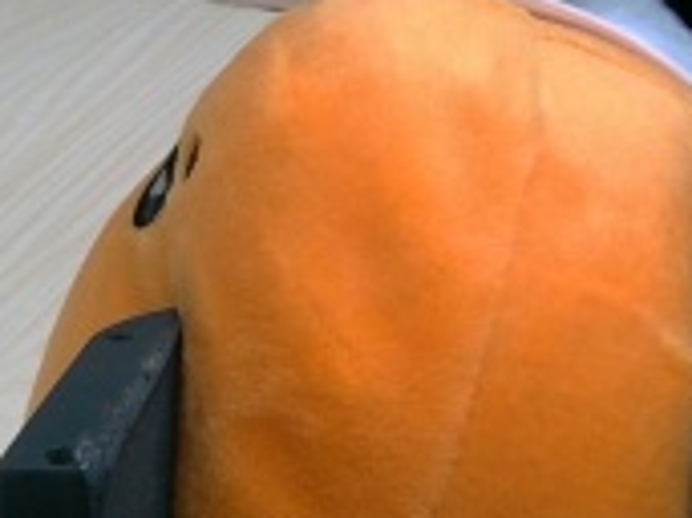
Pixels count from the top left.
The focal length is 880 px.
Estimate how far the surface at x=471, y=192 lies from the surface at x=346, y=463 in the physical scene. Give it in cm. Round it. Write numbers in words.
three centimetres
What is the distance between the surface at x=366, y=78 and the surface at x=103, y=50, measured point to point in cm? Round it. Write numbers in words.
thirty-seven centimetres
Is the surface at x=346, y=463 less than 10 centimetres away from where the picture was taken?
yes
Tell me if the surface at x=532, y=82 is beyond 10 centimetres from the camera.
no
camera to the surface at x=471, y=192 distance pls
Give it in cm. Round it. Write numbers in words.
eight centimetres
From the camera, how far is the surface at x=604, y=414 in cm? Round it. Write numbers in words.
eight centimetres
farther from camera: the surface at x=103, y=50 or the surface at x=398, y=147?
the surface at x=103, y=50
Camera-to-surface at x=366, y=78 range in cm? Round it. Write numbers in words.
eight centimetres
